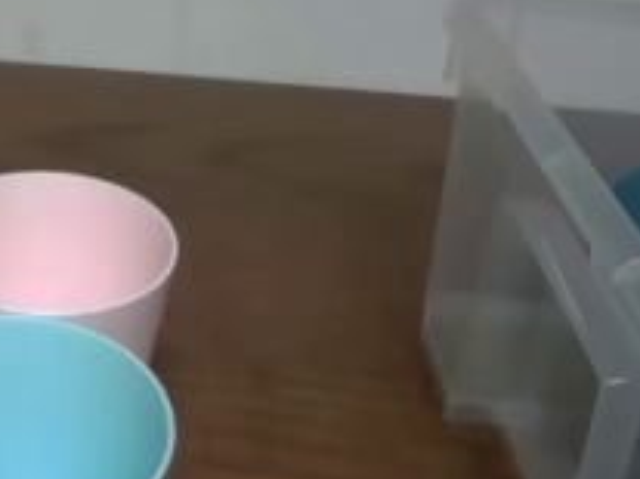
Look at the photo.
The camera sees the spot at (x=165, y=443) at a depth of 232 mm.
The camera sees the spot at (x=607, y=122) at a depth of 398 mm.
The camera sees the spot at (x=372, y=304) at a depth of 435 mm.
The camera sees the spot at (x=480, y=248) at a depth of 362 mm.
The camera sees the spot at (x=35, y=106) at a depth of 539 mm.
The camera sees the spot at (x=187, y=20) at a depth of 581 mm.
